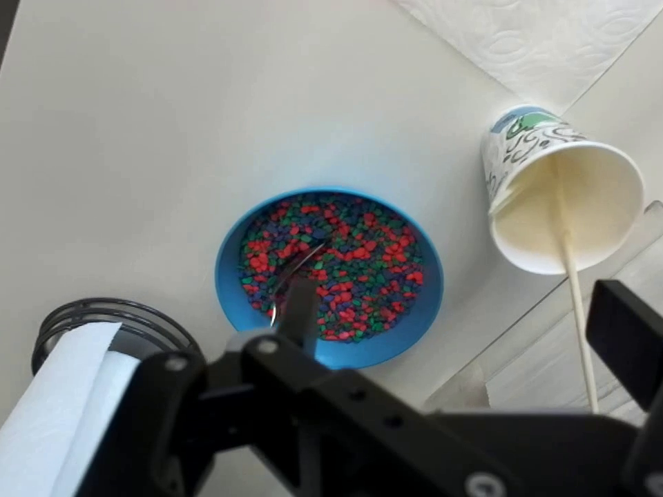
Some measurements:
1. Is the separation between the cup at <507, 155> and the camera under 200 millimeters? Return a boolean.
False
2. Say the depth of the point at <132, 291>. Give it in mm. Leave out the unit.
492
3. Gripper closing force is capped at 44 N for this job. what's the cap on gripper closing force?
The gripper closing force is capped at 44 N.
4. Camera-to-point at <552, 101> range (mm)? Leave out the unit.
366
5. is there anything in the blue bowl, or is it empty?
filled with small colored pebbles
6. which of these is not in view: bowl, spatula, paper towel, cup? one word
spatula
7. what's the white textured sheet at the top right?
a paper towel
